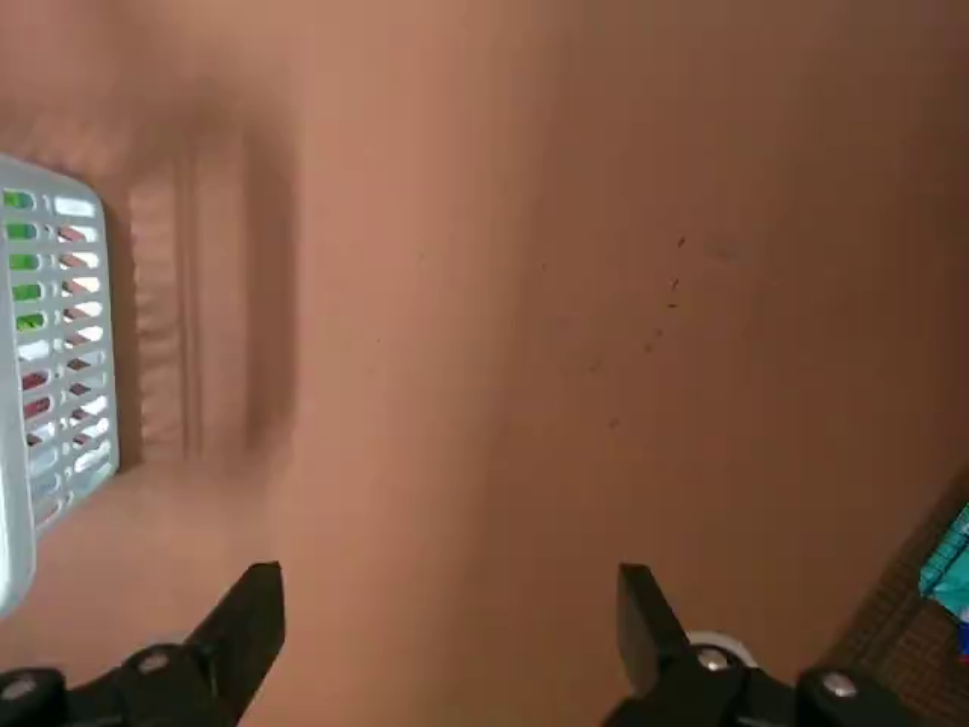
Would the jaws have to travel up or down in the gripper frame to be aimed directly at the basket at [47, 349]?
The gripper should go up.
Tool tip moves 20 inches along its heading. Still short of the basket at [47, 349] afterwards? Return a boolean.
False
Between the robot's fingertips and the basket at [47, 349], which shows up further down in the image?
The robot's fingertips are further down in the image.
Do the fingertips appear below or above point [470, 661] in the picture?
The fingertips appear above point [470, 661] in the picture.
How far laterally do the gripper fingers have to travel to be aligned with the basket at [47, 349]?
It comes to 288 millimeters left.
